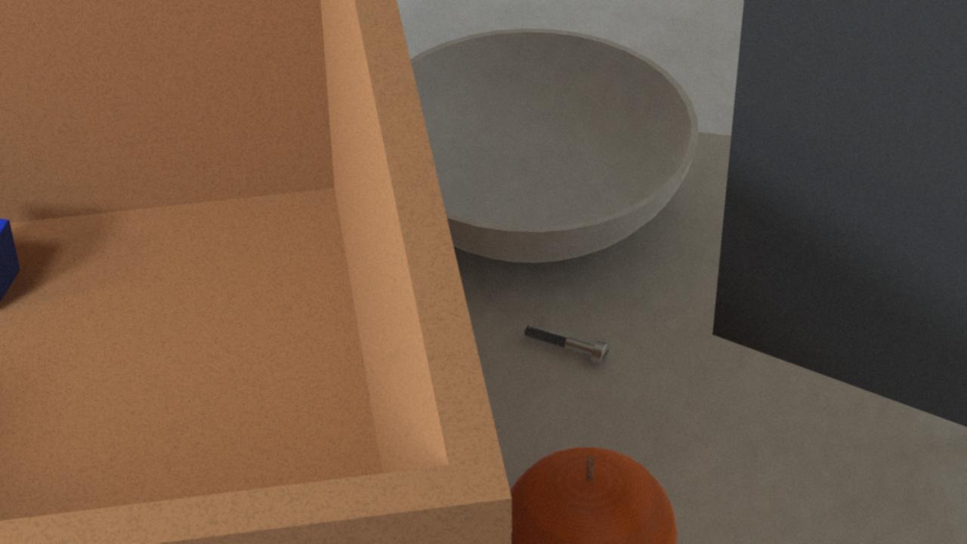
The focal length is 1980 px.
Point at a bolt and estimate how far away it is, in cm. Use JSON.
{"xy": [571, 344], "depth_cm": 80.1}
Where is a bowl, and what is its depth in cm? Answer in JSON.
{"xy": [551, 140], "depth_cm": 90.2}
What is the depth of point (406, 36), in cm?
223.8
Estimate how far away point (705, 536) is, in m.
0.733
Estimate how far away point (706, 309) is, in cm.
82.6
